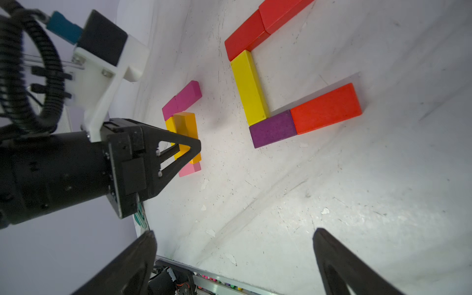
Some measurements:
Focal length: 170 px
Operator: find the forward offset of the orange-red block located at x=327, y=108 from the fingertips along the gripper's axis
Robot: About 10.4 cm.
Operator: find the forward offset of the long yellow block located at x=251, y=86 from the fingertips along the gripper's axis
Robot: About 16.4 cm.
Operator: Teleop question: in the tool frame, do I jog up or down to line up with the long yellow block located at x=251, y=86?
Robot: Up.
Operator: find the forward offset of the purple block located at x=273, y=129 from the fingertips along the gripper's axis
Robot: About 12.9 cm.
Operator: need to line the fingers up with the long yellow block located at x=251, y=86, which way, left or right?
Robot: Right.
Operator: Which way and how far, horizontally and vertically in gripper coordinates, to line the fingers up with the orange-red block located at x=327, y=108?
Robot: Right 9.4 cm, up 4.3 cm.
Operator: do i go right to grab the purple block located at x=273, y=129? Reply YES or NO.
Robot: YES.
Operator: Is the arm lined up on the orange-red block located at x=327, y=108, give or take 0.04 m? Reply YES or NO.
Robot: NO.
